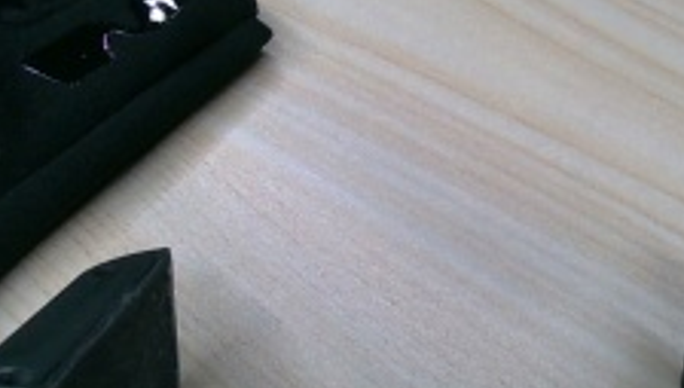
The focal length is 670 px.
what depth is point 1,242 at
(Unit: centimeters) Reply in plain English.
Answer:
Approximately 11.6cm.
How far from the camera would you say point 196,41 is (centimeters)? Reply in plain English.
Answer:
Close to 13.5cm.
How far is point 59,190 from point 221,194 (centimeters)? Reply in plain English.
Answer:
They're about 2.9cm apart.
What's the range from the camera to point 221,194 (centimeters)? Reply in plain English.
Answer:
Roughly 12.2cm from the viewpoint.
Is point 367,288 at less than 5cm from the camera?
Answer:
no
